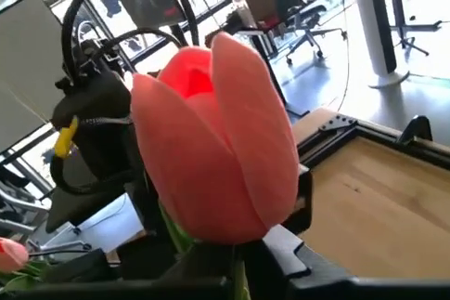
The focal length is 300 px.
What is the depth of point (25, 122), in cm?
270.5
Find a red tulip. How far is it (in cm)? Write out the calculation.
Position in the image: (7, 252)
Edge pixels: (6, 239), (6, 272)
Apparent size = 272 - 239 = 33 px
Real size ≈ 3.4 cm
Distance = focal length * real size / apparent size = 300 * 3.4 / 33 = 30.9 cm
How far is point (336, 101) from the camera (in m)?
2.425
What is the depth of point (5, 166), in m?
2.442
